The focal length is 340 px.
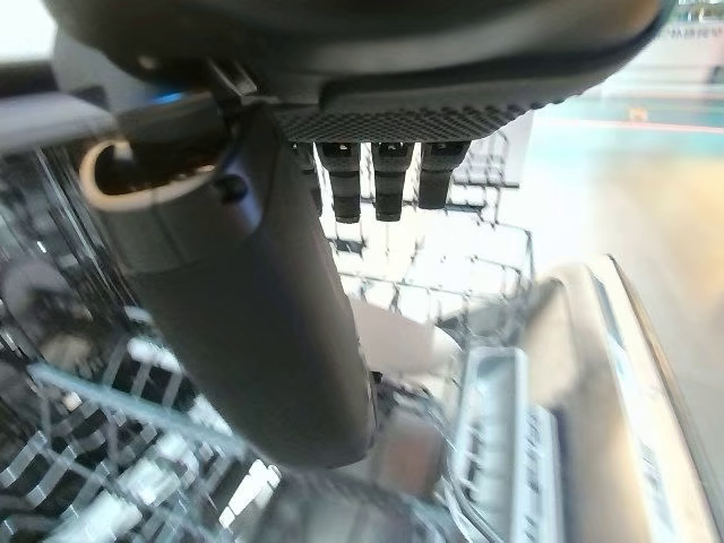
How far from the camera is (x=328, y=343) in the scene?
68mm

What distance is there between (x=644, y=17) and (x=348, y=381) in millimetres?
76

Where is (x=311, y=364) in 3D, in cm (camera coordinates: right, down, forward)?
(-1.0, 1.6, 6.6)

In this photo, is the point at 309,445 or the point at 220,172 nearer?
the point at 220,172

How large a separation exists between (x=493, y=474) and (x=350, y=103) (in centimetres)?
23.8

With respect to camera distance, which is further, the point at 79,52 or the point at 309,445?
the point at 309,445

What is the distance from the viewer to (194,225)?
4.7 centimetres

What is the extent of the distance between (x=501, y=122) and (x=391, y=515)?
9.85 inches

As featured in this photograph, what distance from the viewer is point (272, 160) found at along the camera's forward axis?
52 mm

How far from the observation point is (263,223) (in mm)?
51

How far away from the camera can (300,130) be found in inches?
2.81

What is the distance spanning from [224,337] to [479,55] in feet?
0.187

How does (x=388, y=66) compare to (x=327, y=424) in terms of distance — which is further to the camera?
(x=327, y=424)

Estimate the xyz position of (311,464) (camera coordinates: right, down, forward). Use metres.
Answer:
(-0.012, 0.044, 0.084)

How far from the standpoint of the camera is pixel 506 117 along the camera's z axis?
6.6cm

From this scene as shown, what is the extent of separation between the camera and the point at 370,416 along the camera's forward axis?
0.090 m

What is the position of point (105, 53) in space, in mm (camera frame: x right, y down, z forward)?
(-33, -29, 43)

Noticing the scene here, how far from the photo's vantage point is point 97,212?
47 millimetres

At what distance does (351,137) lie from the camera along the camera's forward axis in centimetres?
7.7
